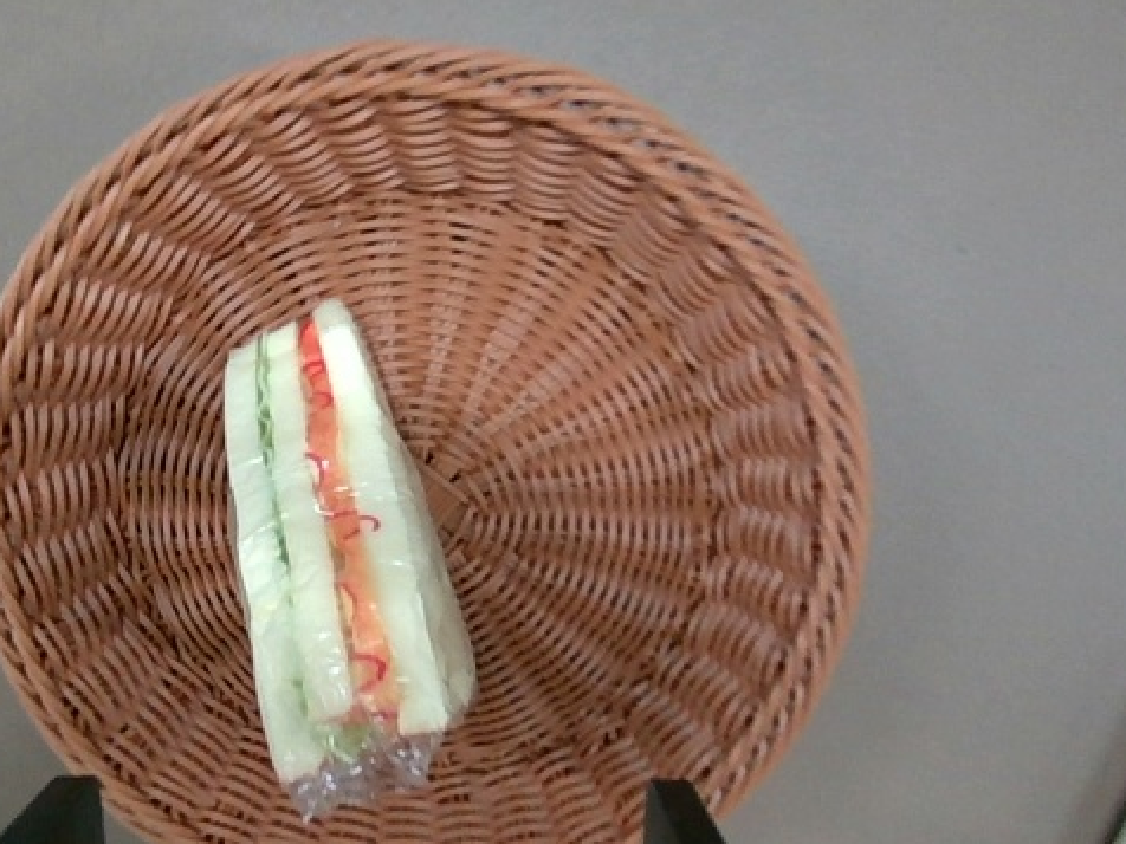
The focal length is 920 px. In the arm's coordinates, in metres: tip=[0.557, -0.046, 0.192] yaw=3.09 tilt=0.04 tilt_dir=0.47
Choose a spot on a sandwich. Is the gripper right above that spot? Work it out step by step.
Sandwich: at (344, 573)
Where the gripper would land: (409, 648)
Offset right in the image ≈ -0.018 m
Offset up in the image ≈ 0.016 m
Image right, in the arm's axes = (cos(yaw), sin(yaw)) = (cos(3.09), sin(3.09)) = (-0.999, 0.052)
Image up, in the arm's axes = (-sin(yaw), cos(yaw)) = (-0.052, -0.999)
Move = offset right · image right + offset up · image up = -0.018 · (-0.999, 0.052) + 0.016 · (-0.052, -0.999) = (0.017, -0.017) m
Target = tip + move = (0.557, -0.046) + (0.017, -0.017) = (0.574, -0.063) m
Distance to move = √(0.017² + (-0.017)²) = 0.024 m
Lined up (within 0.02 m)? 0.024 ≥ 0.02, so no
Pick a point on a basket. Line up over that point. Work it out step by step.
Basket: at (682, 391)
Where the gripper would land: (409, 648)
Offset right in the image ≈ 0.092 m
Offset up in the image ≈ 0.059 m
Image right, in the arm's axes = (cos(yaw), sin(yaw)) = (cos(3.09), sin(3.09)) = (-0.999, 0.052)
Image up, in the arm's axes = (-sin(yaw), cos(yaw)) = (-0.052, -0.999)
Move = offset right · image right + offset up · image up = 0.092 · (-0.999, 0.052) + 0.059 · (-0.052, -0.999) = (-0.095, -0.054) m
Target = tip + move = (0.557, -0.046) + (-0.095, -0.054) = (0.462, -0.100) m
Distance to move = √((-0.095)² + (-0.054)²) = 0.109 m
Lined up already (within 0.02 m)? 0.109 ≥ 0.02, so no
